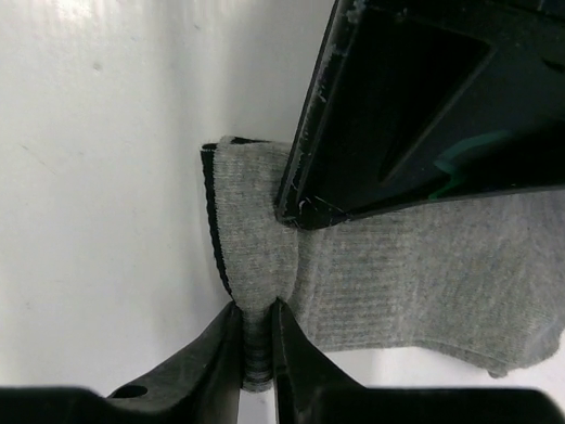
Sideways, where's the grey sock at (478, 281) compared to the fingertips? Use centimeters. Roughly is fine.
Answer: right by 8
